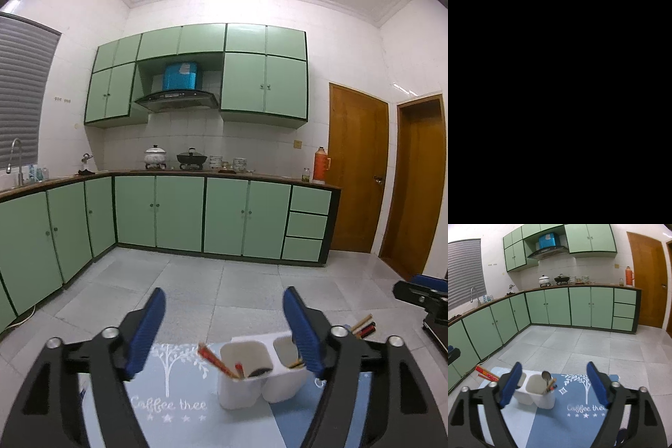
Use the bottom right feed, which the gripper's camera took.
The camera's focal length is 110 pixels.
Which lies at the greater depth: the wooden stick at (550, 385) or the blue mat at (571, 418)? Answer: The blue mat sits farther back.
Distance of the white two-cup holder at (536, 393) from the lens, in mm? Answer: Roughly 259 millimeters.
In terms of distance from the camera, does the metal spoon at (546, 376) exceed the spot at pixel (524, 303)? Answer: No
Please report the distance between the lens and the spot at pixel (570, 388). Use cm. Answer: Looks like 37.1 centimeters.
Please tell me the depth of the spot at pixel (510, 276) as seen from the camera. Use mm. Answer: The spot at pixel (510, 276) sits about 2125 millimeters away.
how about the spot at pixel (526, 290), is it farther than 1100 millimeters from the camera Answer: Yes
